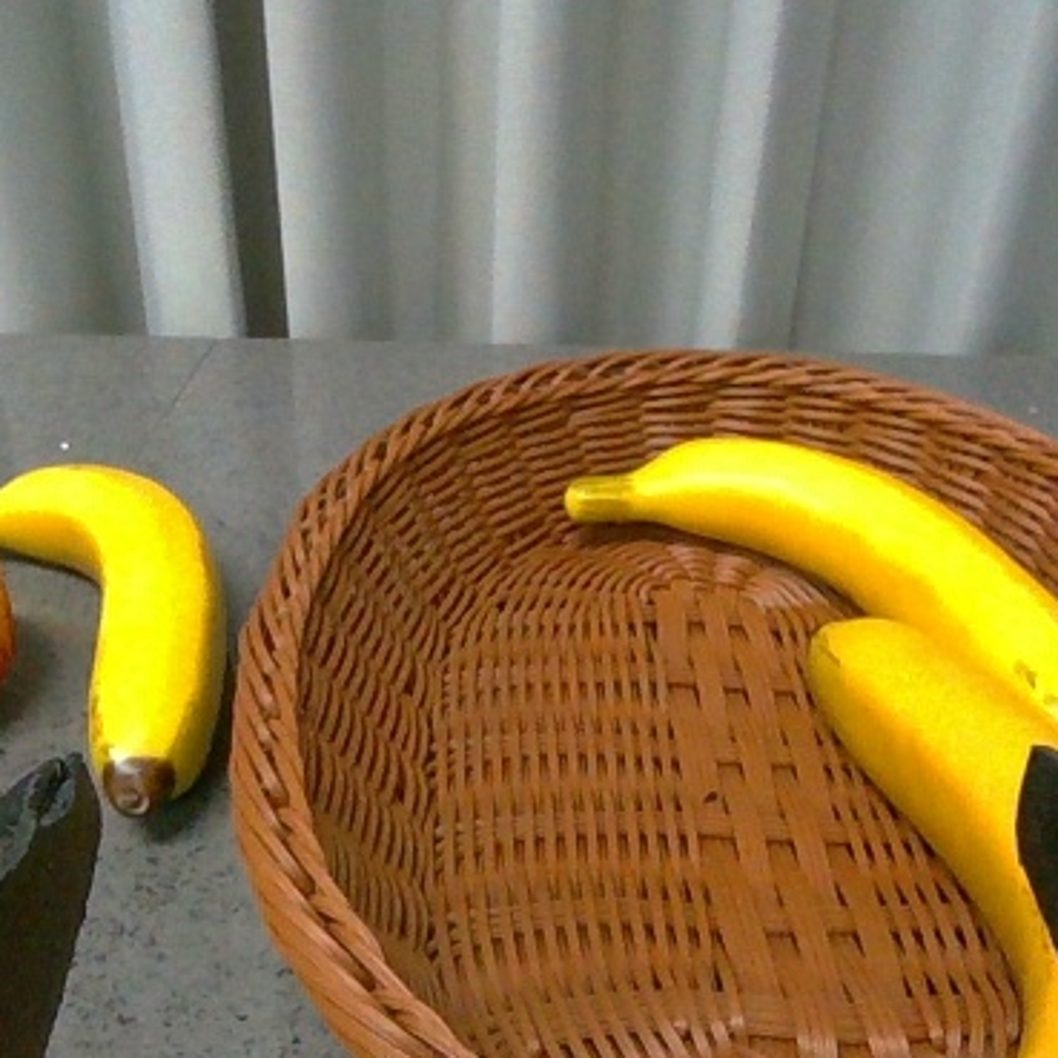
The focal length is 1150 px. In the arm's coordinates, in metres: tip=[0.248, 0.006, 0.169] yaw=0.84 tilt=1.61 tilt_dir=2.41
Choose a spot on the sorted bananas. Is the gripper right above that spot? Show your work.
Sorted bananas: at (861, 543)
Going straight down, the gripper lands: below the picture
Error right in the picture ≈ 0.124 m
Error up in the picture ≈ 0.241 m
Picture right, in the arm's axes = (cos(yaw), sin(yaw)) = (cos(0.84), sin(0.84)) = (0.667, 0.745)
Picture up, in the arm's axes = (-sin(yaw), cos(yaw)) = (-0.745, 0.667)
Move = error right · picture right + error up · picture up = 0.124 · (0.667, 0.745) + 0.241 · (-0.745, 0.667) = (-0.097, 0.253) m
New position = tip + move = (0.248, 0.006) + (-0.097, 0.253) = (0.151, 0.259) m
Length of the move = √((-0.097)² + 0.253²) = 0.271 m
Lined up (within 0.02 m)? 0.271 ≥ 0.02, so no
